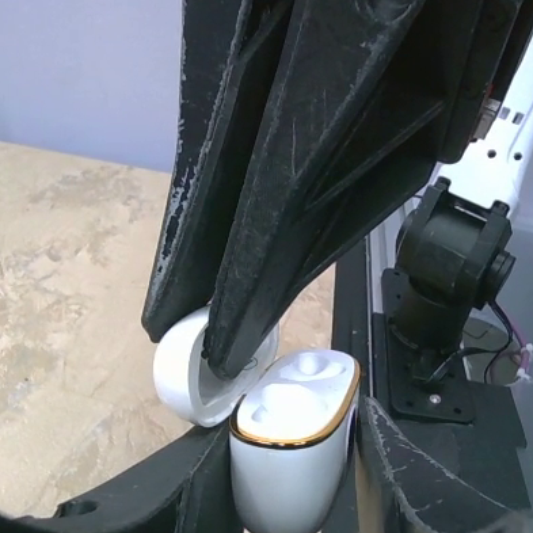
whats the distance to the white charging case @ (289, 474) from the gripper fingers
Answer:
roughly 4.5 cm
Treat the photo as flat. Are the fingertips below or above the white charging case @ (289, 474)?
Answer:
above
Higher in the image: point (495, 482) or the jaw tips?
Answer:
the jaw tips
